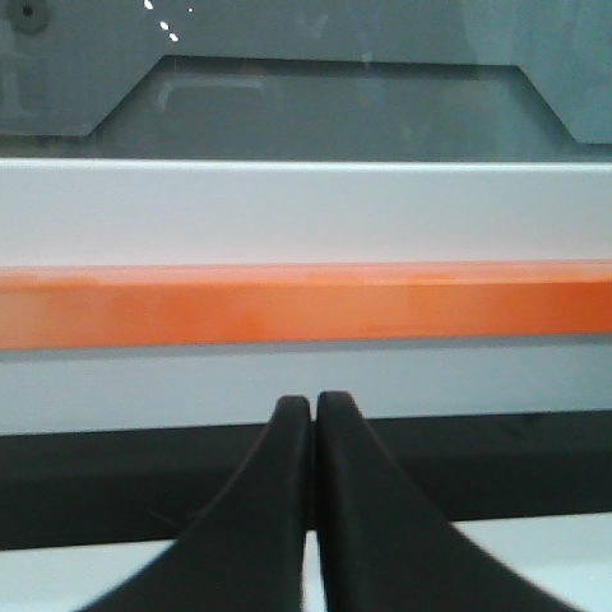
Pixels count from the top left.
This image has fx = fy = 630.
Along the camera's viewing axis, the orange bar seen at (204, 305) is 21 cm out.
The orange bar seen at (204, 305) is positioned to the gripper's left.
